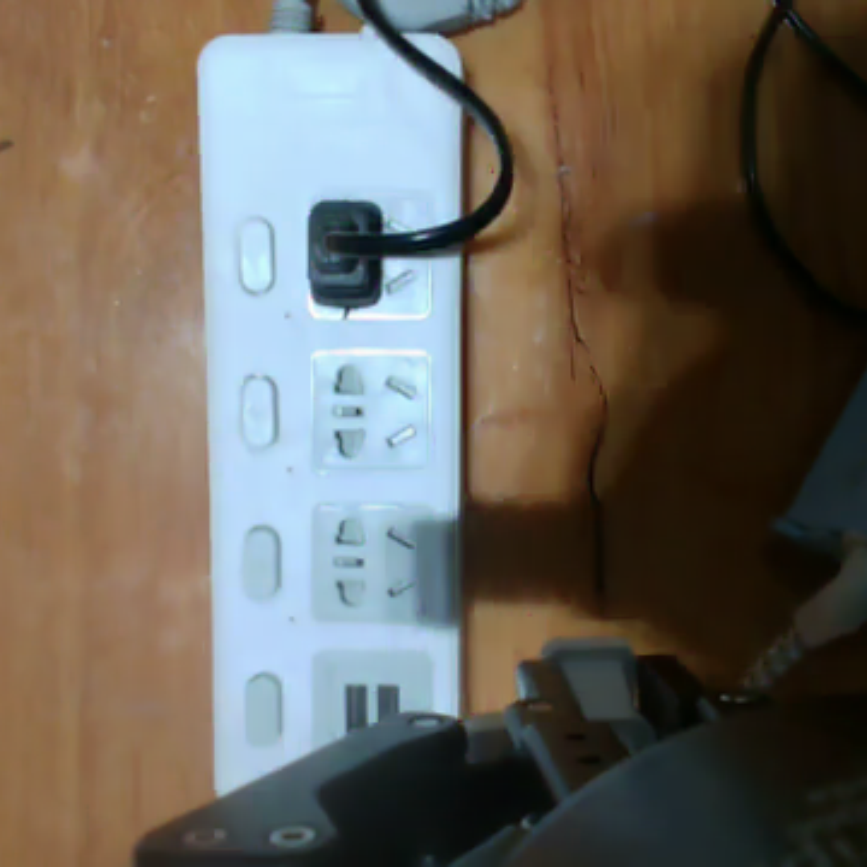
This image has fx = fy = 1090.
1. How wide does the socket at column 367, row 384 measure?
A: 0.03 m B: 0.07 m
A
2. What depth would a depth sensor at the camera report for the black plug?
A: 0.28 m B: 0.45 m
A
